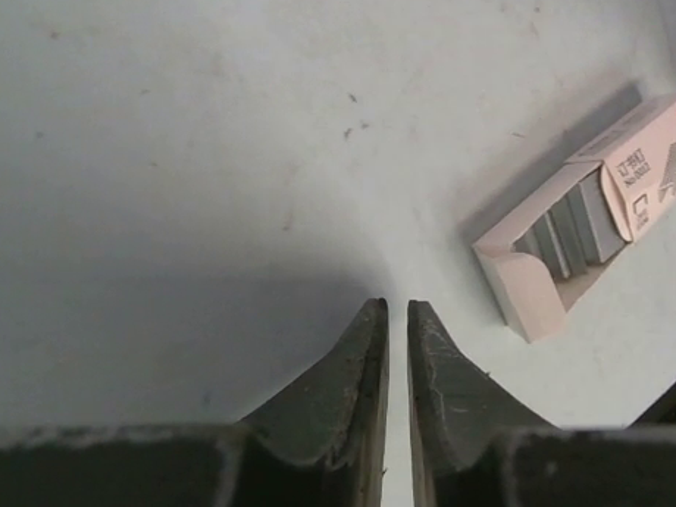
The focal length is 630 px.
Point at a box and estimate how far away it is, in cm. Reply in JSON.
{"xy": [547, 250], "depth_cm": 17.4}
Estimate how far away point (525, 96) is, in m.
0.186
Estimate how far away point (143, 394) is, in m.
0.120
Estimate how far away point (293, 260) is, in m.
0.140
